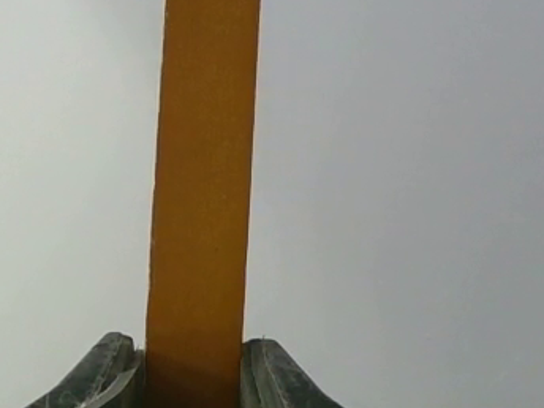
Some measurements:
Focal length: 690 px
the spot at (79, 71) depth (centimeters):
63.1
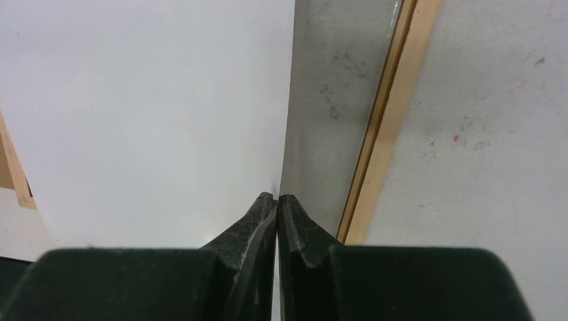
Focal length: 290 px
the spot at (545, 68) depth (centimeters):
21.1
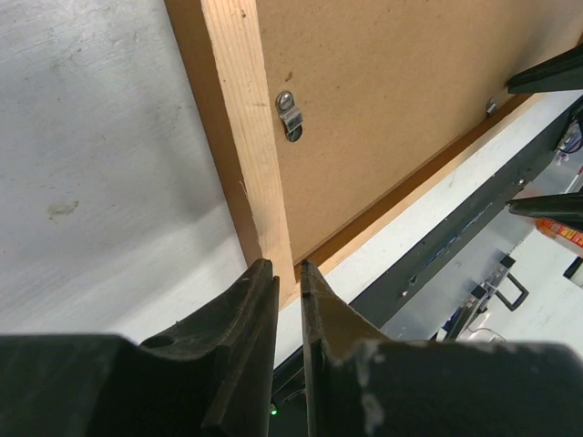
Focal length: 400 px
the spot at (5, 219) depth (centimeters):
10.9
